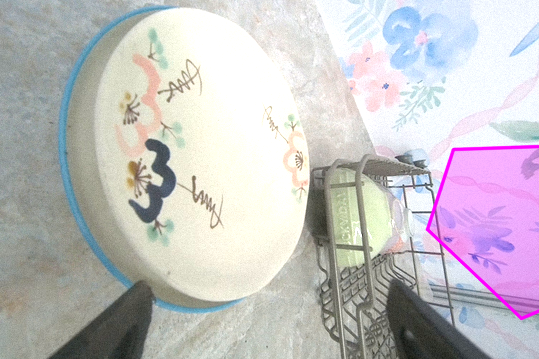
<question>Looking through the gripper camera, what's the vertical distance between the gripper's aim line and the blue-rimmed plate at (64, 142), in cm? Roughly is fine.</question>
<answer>You need 4 cm up.</answer>
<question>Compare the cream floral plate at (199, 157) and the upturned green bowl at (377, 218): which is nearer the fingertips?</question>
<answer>The cream floral plate is the nearer one.</answer>
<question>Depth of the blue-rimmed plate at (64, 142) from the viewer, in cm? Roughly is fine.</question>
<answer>Looks like 11 cm.</answer>
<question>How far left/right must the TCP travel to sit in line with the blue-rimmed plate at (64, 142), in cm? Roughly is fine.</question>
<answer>It's 9 cm to the left.</answer>
